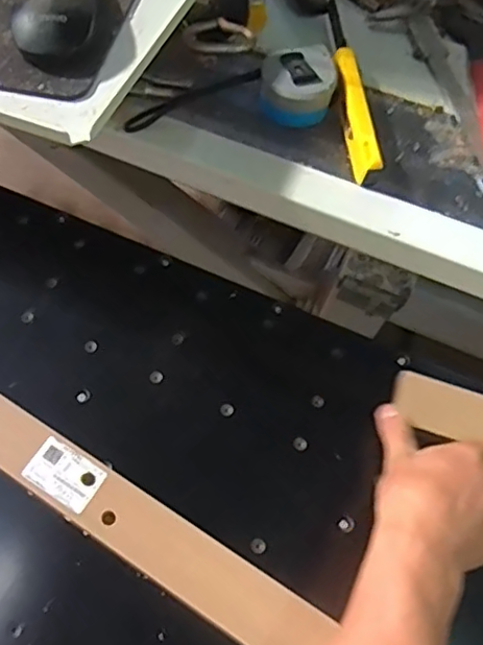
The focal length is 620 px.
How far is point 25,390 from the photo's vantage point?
547mm

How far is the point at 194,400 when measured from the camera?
56.2 centimetres

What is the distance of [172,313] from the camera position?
60.1 cm

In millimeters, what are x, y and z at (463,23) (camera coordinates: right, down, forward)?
(208, -287, 640)

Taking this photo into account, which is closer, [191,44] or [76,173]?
[191,44]

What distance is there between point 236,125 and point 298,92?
60 mm

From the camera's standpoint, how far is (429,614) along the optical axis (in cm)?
40.1

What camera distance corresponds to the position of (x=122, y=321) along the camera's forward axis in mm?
594

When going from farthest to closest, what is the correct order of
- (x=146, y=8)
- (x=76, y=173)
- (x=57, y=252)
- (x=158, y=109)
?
(x=76, y=173), (x=57, y=252), (x=158, y=109), (x=146, y=8)

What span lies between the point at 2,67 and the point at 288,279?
77.0 centimetres

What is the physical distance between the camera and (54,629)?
45.4 cm

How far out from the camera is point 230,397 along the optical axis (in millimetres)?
567

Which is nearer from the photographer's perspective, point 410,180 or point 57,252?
point 410,180

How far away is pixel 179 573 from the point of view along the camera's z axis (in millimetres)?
473

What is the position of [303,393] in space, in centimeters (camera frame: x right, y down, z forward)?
(5.3, 6.5, 57.8)

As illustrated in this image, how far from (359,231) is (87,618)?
36.8 centimetres

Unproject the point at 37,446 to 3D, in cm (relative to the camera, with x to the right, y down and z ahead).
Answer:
(-17.2, 10.4, 49.9)

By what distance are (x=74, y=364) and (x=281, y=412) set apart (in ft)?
0.64

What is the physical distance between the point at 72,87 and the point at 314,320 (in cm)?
32.0

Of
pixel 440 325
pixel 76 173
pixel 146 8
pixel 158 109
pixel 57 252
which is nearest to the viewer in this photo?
pixel 146 8

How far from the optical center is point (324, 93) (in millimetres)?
531

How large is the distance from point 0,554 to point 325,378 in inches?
12.68

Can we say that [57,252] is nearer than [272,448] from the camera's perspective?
No
